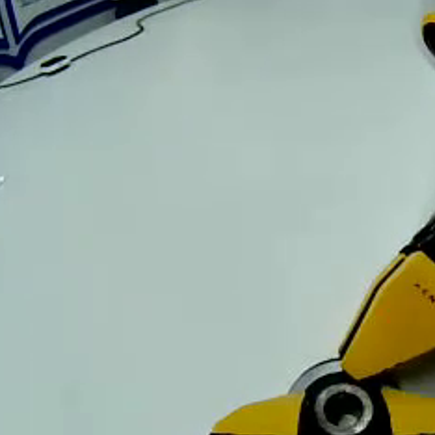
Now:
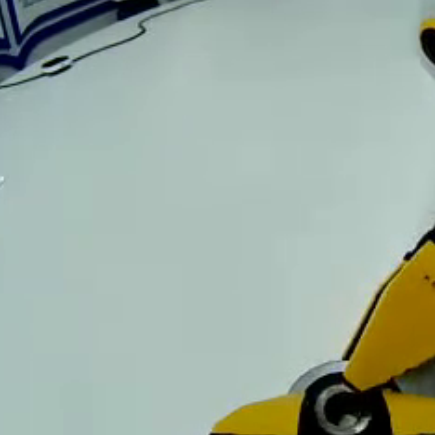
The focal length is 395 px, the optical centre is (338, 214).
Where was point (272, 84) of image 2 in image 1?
[270, 82]
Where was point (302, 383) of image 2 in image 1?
[301, 383]
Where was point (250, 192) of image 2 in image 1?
[248, 191]
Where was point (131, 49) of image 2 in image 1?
[129, 48]
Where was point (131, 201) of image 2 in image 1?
[130, 201]
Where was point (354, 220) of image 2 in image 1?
[353, 219]
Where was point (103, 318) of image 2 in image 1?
[103, 319]
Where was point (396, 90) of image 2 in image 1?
[395, 87]
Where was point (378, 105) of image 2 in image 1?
[377, 102]
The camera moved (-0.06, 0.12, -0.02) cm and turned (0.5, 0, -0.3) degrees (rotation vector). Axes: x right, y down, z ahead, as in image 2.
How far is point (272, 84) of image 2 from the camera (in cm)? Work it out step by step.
Same point in image 1: (270, 82)
Lens distortion: too large to triangulate
Depth by eye ~ 38.8 cm
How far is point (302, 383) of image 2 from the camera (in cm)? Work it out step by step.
Same point in image 1: (301, 383)
Lens distortion: too large to triangulate
Depth by eye ~ 12.9 cm
